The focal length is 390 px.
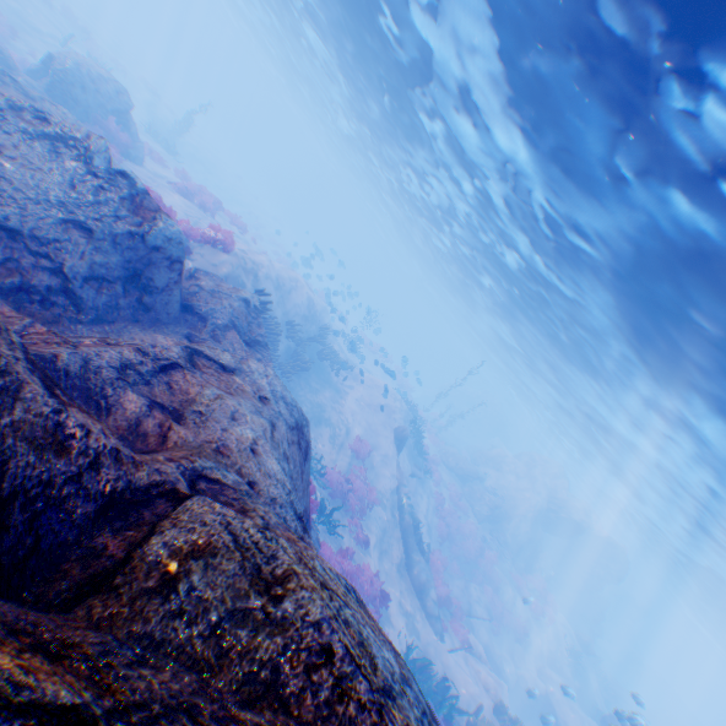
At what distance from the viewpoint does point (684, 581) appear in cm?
3848

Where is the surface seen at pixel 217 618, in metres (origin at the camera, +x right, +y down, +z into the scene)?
(-0.62, 1.08, 1.67)

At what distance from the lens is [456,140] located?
1655 centimetres

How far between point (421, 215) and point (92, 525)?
111ft

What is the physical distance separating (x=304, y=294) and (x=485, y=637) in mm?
21901

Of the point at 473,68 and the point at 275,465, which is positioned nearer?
the point at 275,465

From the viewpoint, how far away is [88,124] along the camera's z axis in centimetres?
1583

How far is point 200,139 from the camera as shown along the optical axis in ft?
154

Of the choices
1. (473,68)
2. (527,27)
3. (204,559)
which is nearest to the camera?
(204,559)

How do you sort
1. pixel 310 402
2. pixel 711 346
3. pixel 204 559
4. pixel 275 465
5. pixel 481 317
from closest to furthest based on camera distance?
pixel 204 559
pixel 275 465
pixel 711 346
pixel 310 402
pixel 481 317

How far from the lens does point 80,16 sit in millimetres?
33365

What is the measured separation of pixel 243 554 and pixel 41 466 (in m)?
1.24

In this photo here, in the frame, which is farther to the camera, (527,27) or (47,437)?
(527,27)

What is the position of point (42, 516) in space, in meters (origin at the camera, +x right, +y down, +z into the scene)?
(-1.67, 0.80, 2.03)

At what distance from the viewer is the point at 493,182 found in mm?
16117

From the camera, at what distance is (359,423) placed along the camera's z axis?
21.2 m

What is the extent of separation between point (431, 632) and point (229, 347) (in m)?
14.3

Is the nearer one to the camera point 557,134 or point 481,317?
point 557,134

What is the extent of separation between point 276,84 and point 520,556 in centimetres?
7279

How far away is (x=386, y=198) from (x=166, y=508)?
44.0 m

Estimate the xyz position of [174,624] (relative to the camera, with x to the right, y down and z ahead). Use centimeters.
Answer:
(-79, 110, 165)

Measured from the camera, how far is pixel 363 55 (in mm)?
19546

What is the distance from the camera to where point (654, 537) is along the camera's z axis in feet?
122
